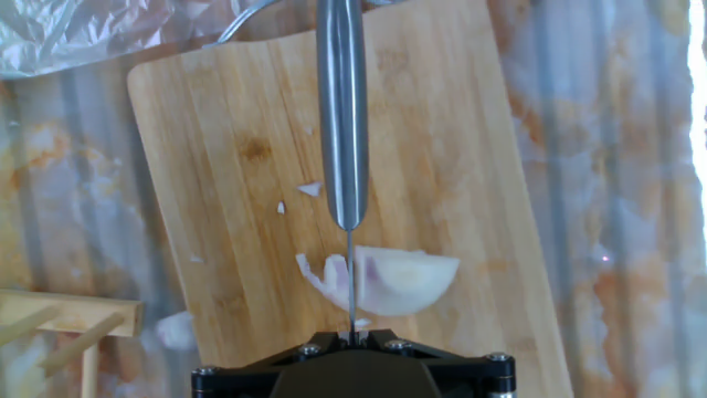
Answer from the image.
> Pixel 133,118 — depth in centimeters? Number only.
33.8
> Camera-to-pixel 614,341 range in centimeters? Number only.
36.1
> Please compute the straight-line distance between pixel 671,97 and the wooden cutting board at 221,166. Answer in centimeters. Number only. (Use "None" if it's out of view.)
31.3
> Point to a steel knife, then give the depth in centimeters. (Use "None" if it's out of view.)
341,111, 15.5 centimetres
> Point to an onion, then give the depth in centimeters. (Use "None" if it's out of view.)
403,280, 31.8 centimetres
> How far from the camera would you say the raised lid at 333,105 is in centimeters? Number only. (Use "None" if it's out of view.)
None
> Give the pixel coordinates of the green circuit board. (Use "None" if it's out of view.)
None
